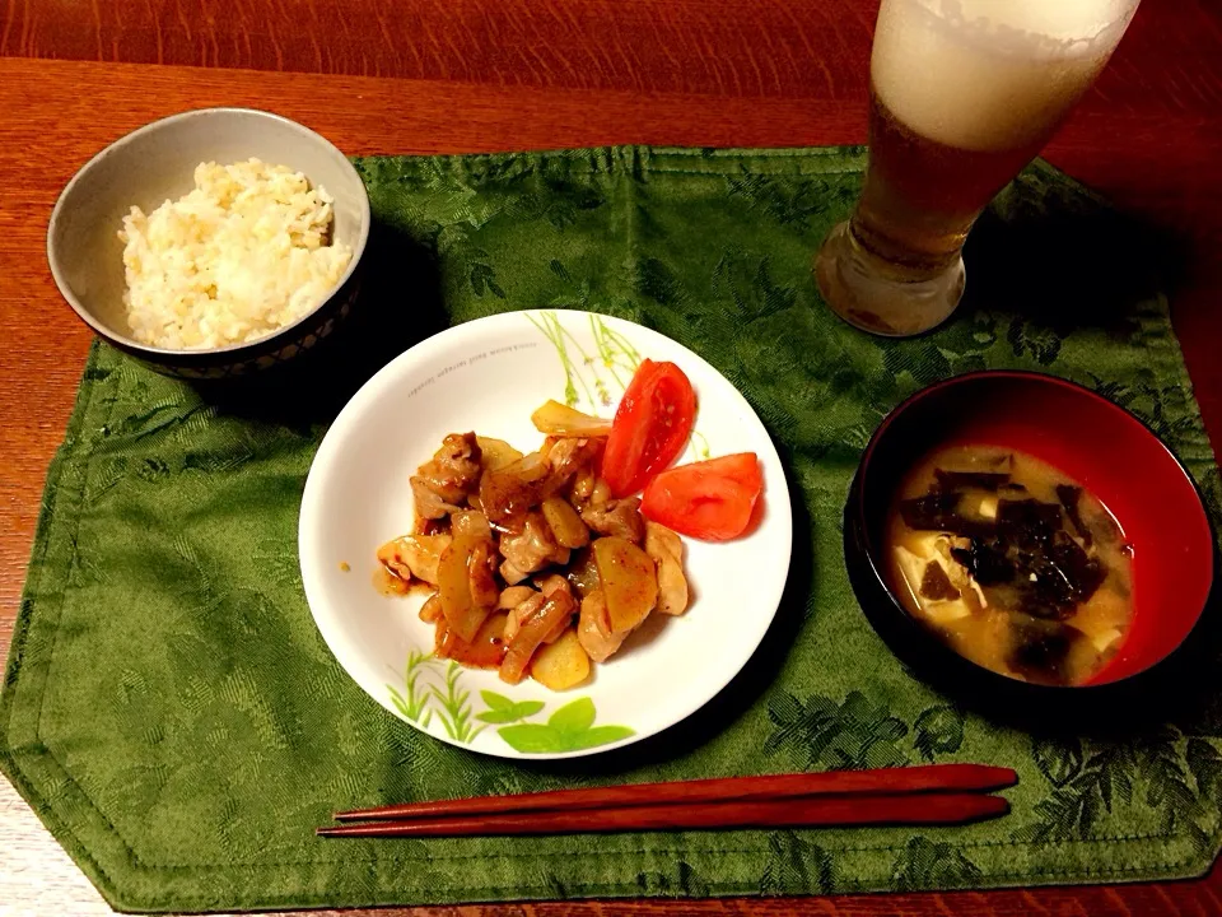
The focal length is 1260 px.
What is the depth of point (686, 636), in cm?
42.3
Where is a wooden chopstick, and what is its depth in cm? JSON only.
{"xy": [717, 790], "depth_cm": 40.7}
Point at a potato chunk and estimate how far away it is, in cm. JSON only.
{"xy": [625, 581], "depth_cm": 41.3}
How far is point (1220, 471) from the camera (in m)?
0.480
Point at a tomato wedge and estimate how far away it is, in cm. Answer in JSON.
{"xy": [648, 427], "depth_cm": 44.8}
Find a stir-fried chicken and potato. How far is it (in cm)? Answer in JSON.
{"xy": [533, 554], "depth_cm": 41.8}
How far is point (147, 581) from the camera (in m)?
0.443
